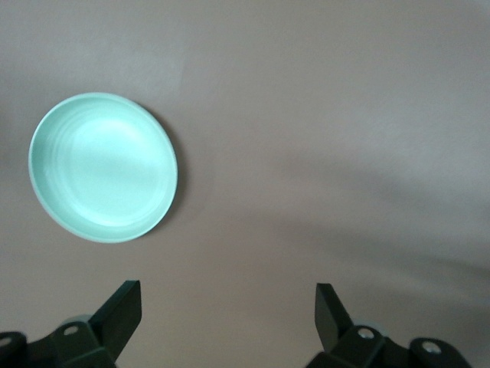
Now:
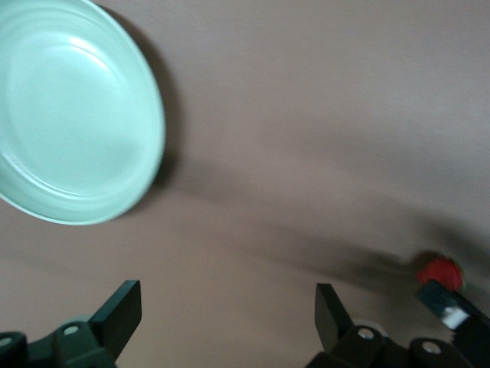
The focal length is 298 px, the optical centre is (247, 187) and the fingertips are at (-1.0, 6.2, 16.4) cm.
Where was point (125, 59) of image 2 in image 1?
[147, 128]
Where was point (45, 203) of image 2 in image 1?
[91, 227]
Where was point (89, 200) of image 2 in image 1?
[124, 224]
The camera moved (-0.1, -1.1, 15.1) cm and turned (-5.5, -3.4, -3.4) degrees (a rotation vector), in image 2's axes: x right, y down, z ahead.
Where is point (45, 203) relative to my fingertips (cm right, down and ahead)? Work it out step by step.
Match in image 1: (91, 227)
Lens distortion: small
With the camera's turn undone = (91, 227) rotated by (5.5, 3.4, 3.4) degrees = (113, 189)
Disparity in x = 113 - 45 = 68 px
Pixels from centre = 113 - 247 = -134 px
Depth = (focal length * move right - pixels from centre * move ahead) / disparity = (298 * (-0.1) - (-134) * 15.1) / 68 = (-29.8 - (-2023.4)) / 68 = 1993.6 / 68 = 29.3 cm
Right of the camera: about -20.1 cm
Down from the camera: about 1.6 cm
Offset = (right, down, depth) - fingertips = (-20.1, 1.6, 29.3) - (-1.0, 6.2, 16.4) = (-19.1, -4.6, 12.9) cm
Between the fingers? no
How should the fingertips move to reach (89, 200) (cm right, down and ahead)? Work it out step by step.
Match in image 1: (124, 224)
Lens distortion: small
With the camera's turn undone = (124, 224) rotated by (5.5, 3.4, 3.4) degrees = (144, 188)
Disparity in x = 144 - 89 = 55 px
Pixels from centre = 144 - 247 = -103 px
Depth = (focal length * move right - pixels from centre * move ahead) / disparity = (298 * (-0.1) - (-103) * 15.1) / 55 = (-29.8 - (-1555.3)) / 55 = 1525.5 / 55 = 27.7 cm
Right of the camera = (x - centre x) * depth / focal length = (89 - 247) * 27.7 / 298 = -14.7 cm
Down from the camera = (y - centre y) * depth / focal length = (200 - 187) * 27.7 / 298 = 1.2 cm
Offset = (right, down, depth) - fingertips = (-14.7, 1.2, 27.7) - (-1.0, 6.2, 16.4) = (-13.7, -5.0, 11.3) cm
Between the fingers? no
